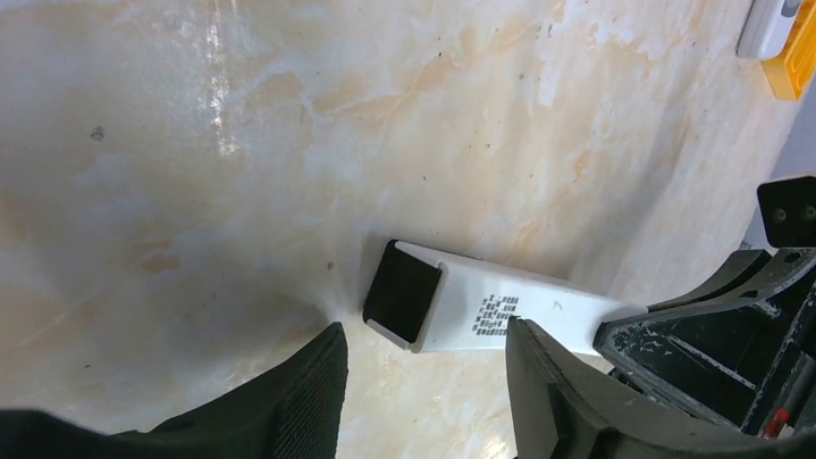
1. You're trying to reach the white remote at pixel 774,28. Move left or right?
Right
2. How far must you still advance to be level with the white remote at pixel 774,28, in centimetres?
23.3 centimetres
